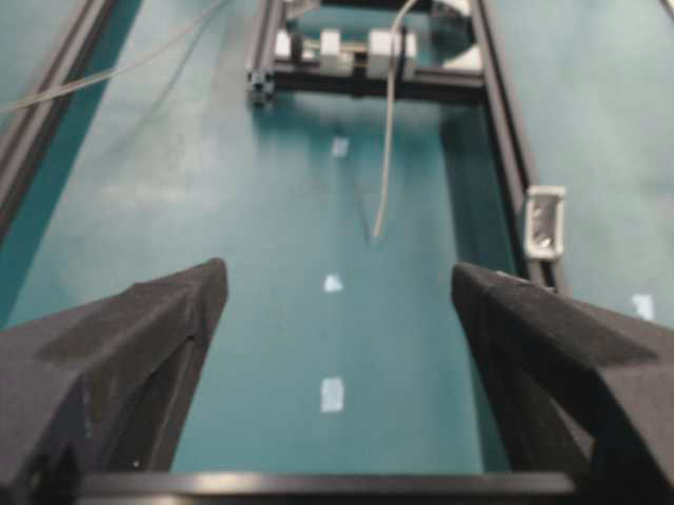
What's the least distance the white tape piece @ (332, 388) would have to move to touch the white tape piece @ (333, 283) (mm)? 56
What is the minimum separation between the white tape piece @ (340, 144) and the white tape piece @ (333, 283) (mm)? 108
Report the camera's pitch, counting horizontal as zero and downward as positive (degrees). 48
